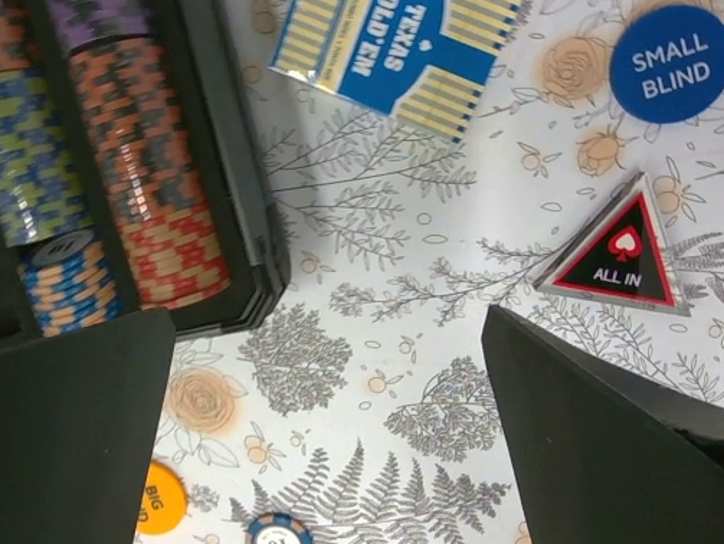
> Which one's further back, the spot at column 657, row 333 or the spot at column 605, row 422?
It's the spot at column 657, row 333.
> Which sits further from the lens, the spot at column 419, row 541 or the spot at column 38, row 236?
My answer is the spot at column 419, row 541.
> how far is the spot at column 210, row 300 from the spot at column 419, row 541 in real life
Approximately 188 mm.
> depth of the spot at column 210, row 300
238 mm.
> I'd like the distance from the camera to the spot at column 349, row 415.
That's 304 mm.
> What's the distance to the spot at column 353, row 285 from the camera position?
Close to 286 mm.
